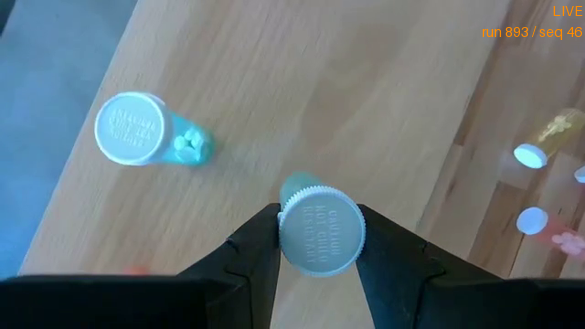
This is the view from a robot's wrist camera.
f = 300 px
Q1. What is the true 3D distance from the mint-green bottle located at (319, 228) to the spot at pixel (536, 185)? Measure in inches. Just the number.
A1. 12.2

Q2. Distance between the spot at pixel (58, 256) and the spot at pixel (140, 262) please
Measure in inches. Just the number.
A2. 1.9

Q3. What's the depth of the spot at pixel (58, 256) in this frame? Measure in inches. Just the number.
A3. 6.6

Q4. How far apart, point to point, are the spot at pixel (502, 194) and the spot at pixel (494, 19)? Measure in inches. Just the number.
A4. 8.0

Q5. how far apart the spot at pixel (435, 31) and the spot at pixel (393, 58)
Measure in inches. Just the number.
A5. 1.0

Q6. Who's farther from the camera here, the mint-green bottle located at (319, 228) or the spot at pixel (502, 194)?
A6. spot at pixel (502, 194)

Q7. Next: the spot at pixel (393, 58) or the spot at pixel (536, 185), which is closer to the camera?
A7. spot at pixel (393, 58)

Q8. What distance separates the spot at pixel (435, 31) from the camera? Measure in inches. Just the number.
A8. 6.1

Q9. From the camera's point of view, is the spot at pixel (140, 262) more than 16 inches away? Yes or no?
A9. no

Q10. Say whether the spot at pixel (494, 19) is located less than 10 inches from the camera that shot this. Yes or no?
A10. yes

